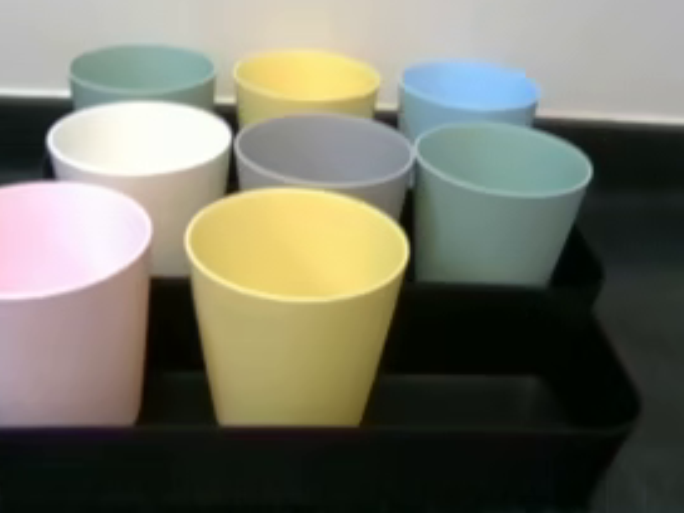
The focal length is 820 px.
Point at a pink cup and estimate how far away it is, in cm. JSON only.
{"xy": [33, 300], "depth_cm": 23.4}
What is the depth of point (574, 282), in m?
0.36
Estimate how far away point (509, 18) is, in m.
0.47
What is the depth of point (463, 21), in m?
0.46
